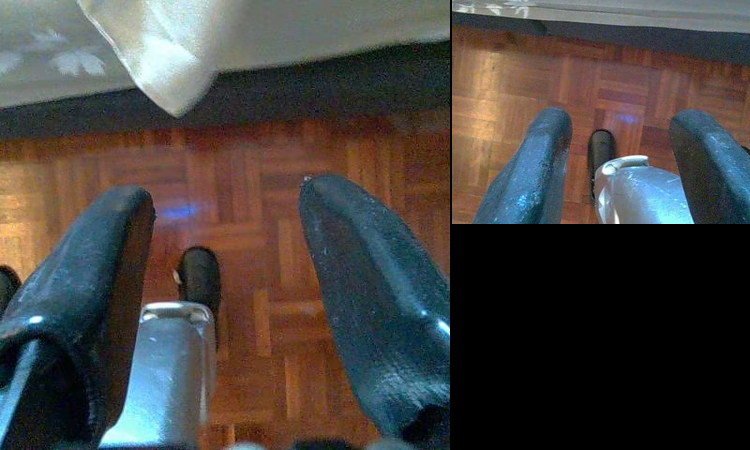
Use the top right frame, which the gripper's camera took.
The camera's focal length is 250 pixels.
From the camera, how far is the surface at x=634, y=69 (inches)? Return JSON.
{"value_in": 26.0}
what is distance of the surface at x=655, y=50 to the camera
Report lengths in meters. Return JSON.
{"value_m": 0.629}
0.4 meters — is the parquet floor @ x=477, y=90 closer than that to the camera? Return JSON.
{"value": false}
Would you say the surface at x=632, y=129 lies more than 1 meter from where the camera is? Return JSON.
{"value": false}
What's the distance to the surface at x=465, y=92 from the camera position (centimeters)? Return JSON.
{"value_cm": 65.8}
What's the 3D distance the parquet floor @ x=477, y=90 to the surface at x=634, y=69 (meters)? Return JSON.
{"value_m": 0.422}
